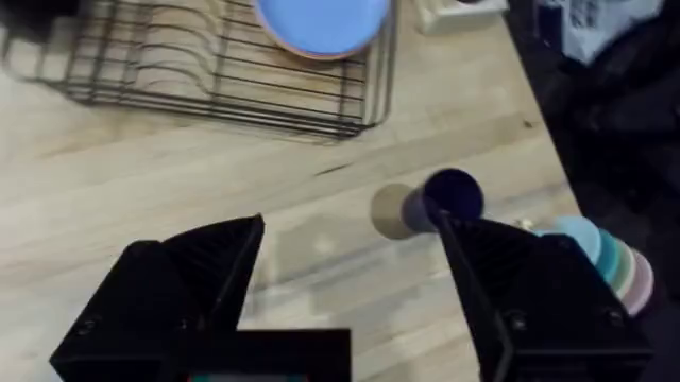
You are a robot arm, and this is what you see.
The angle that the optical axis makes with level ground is 75°.
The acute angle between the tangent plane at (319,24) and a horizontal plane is 3°.
